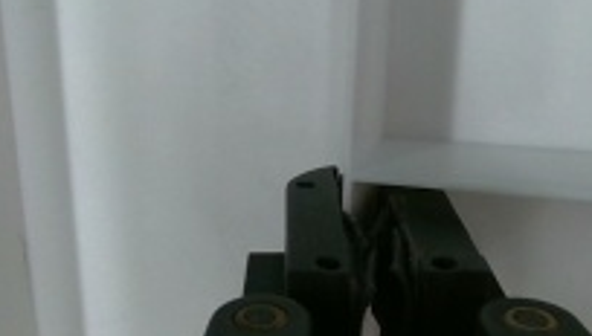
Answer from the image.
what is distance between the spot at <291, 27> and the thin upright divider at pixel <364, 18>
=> 0.5 in
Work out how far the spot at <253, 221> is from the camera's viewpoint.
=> 4.5 in from the camera.
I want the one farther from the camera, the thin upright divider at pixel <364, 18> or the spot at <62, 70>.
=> the spot at <62, 70>
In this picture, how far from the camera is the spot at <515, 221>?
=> 3.9 in, roughly.
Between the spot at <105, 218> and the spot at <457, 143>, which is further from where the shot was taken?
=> That's the spot at <105, 218>.
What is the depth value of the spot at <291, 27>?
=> Maybe 4.2 in.
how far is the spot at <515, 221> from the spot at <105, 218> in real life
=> Roughly 3.1 in.
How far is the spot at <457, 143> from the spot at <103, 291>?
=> Just about 3.2 in.
